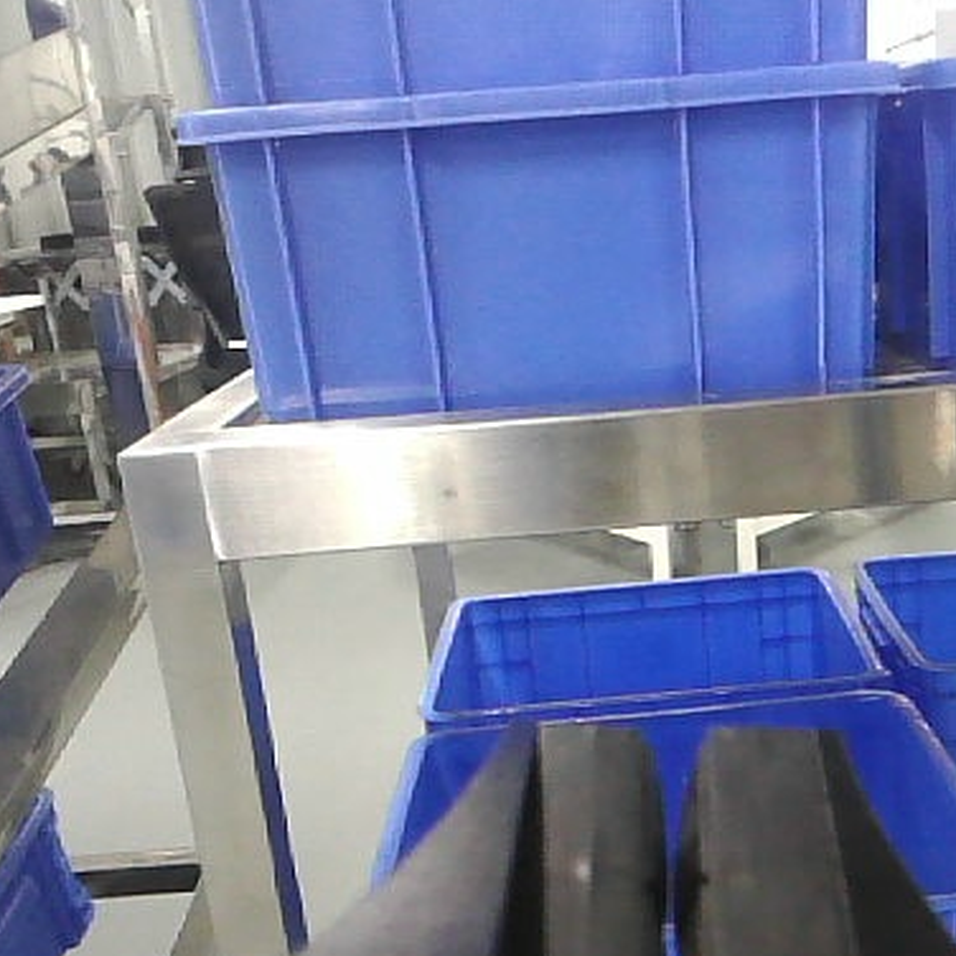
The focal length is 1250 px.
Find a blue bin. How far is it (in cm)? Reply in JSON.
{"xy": [578, 652], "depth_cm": 138.6}
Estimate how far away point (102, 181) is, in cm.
120.9
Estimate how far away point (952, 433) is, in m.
0.62
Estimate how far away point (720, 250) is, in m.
0.64
